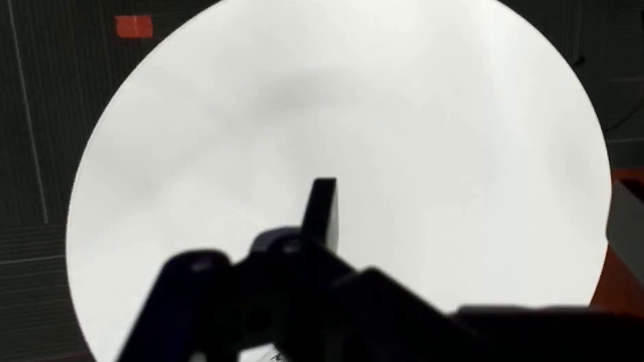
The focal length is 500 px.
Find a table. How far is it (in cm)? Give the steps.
Position in the image: (359, 130)
Edges: (72, 193), (596, 115)
Span in the image = sqrt((596 - 72)^2 + (193 - 115)^2) = 530 px
Physical span: about 55.7 cm
Distance = focal length * physical span / span in the image = 500 * 55.7 / 530 = 52.5 cm
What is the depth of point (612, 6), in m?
1.400
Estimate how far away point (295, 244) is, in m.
0.116
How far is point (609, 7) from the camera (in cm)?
139.8
